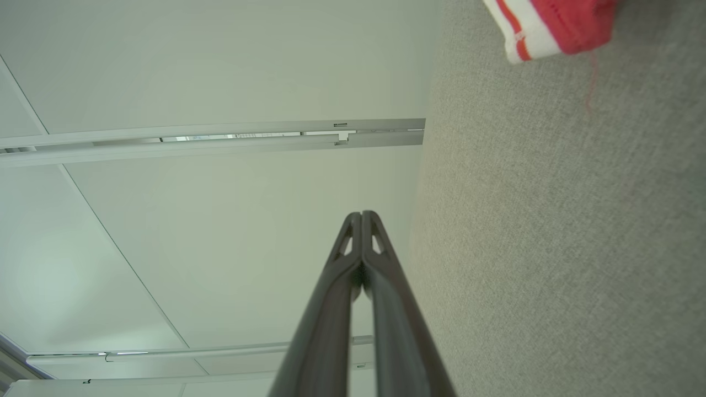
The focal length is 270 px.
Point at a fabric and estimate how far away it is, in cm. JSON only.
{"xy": [547, 26], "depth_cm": 9.8}
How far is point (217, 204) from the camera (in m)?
0.711
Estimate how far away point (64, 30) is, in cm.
49.5
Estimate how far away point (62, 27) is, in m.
0.492
